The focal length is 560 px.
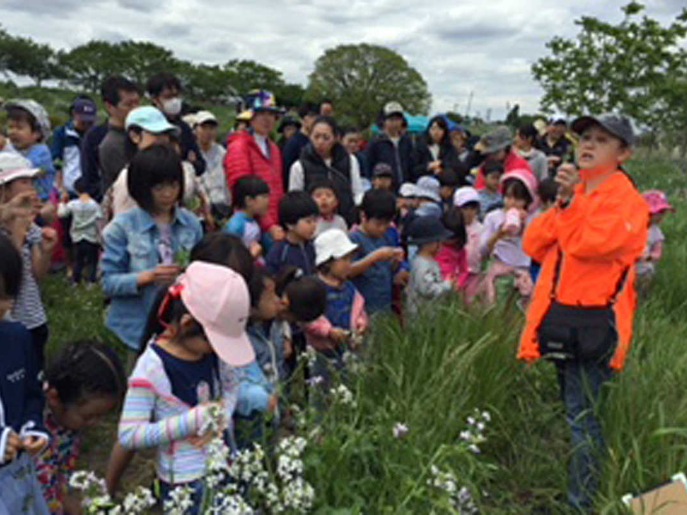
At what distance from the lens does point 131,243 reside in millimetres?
2684

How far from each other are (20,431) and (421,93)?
42.3 m

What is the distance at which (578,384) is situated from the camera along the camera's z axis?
8.62ft

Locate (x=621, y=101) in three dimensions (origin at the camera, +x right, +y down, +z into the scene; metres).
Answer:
(7.61, -4.27, 15.50)

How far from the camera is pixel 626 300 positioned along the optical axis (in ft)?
8.48

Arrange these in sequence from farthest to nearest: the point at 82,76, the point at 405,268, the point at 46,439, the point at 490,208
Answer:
1. the point at 82,76
2. the point at 490,208
3. the point at 405,268
4. the point at 46,439

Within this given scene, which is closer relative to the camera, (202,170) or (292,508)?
(292,508)

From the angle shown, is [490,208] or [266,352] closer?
[266,352]

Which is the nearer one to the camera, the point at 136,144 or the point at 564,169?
the point at 564,169

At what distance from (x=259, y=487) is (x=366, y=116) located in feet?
119

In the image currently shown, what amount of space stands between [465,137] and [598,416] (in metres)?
6.95

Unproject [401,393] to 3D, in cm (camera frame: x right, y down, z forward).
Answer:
(28, 66, 274)

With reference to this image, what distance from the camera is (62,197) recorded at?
5.90 meters

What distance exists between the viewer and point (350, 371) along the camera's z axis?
9.32ft

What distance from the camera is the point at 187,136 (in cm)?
481

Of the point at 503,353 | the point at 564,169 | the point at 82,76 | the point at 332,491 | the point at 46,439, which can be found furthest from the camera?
the point at 82,76

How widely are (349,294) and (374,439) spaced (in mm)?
1135

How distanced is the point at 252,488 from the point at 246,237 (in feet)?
7.80

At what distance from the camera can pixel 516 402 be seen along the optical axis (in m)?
3.16

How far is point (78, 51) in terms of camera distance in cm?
4705

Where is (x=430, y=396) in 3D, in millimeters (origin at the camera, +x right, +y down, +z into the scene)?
(412, 662, 2672)

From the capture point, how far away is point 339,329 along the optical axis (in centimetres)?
302

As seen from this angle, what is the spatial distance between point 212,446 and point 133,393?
0.54 meters
